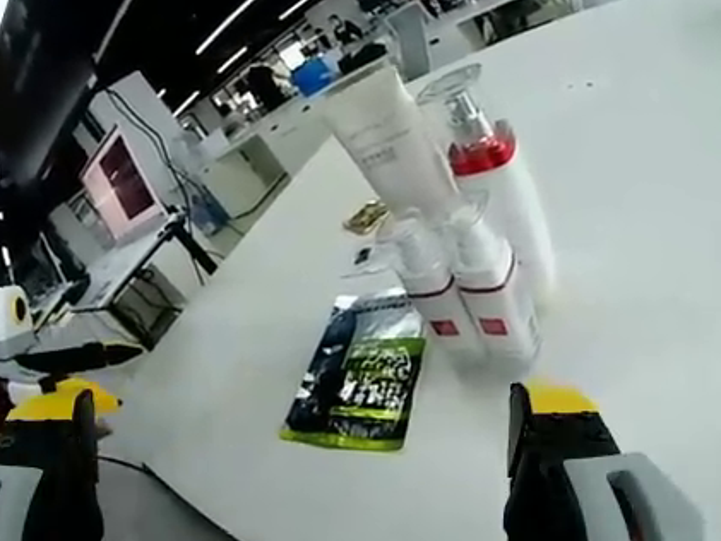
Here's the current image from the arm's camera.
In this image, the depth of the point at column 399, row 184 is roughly 22.0 cm.
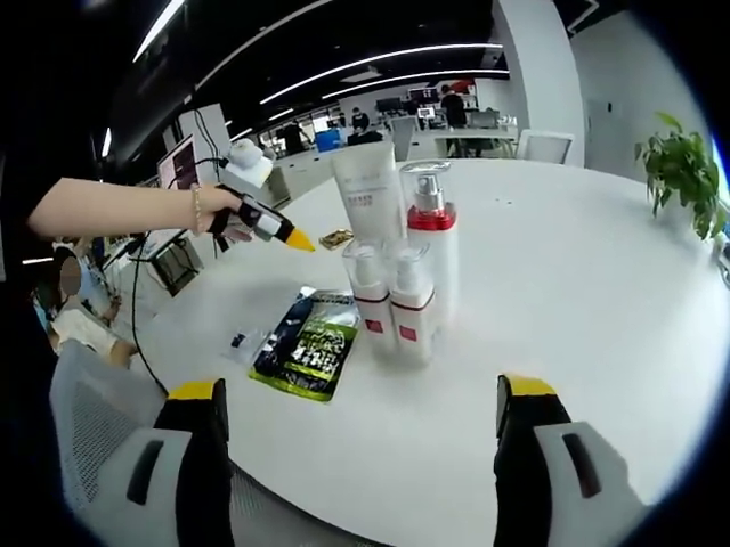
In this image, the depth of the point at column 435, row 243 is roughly 18.4 cm.
